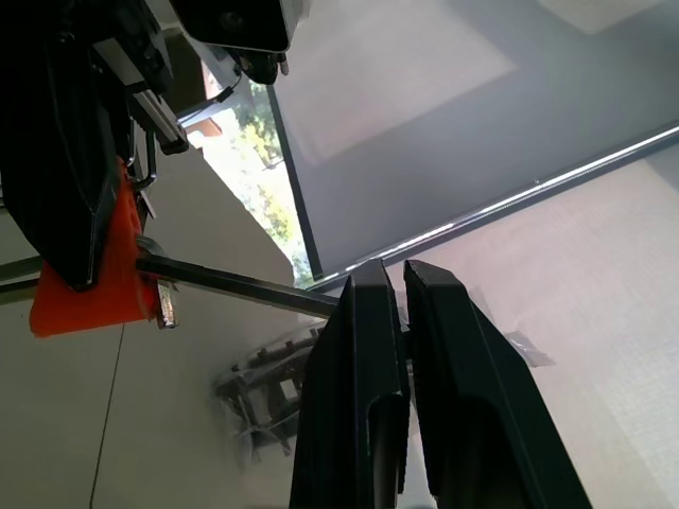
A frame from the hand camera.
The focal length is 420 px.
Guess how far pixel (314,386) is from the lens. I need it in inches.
2.5 inches
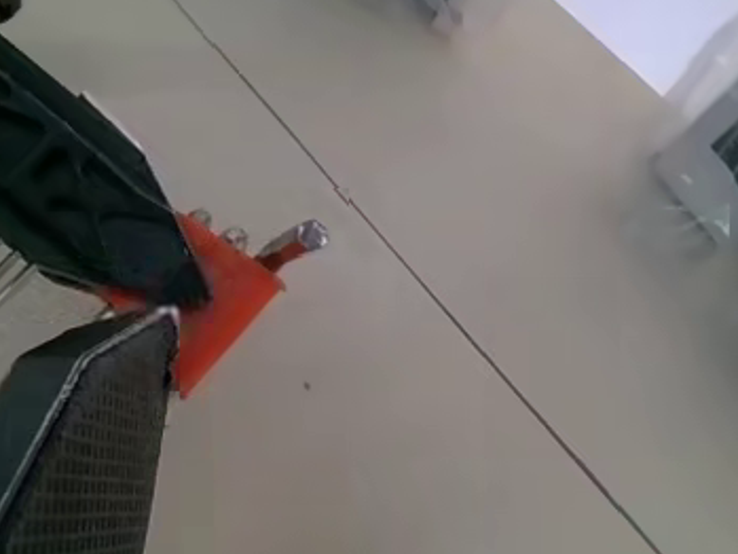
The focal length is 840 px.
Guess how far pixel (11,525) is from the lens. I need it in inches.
2.4 inches
